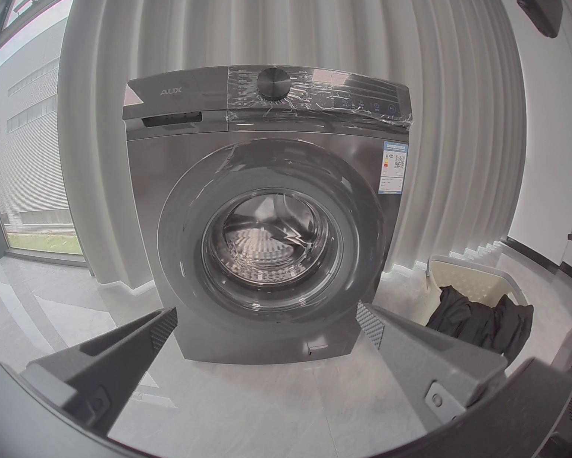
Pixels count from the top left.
(1) At what distance from the camera does the spot at column 334, row 346 appear? I need it in cm.
Solution: It's 59.5 cm away.
(2) Distance of the spot at column 202, row 130 from the lens? I need it in cm.
Solution: I'd estimate 29.3 cm.
(3) What distance separates the spot at column 310, row 174 from the camera? I need it in cm.
Solution: Maybe 32.7 cm.
(4) The spot at column 161, row 53 and the spot at column 261, row 120: which one is nearer to the camera?
Solution: The spot at column 261, row 120.
(5) From this vantage point, how far off is the spot at column 321, row 369? I need it in cm.
Solution: The depth is 60.0 cm.
(6) How far is the spot at column 310, row 174 located from the spot at column 202, row 130? I need it in cm.
Solution: Roughly 20.8 cm in a straight line.
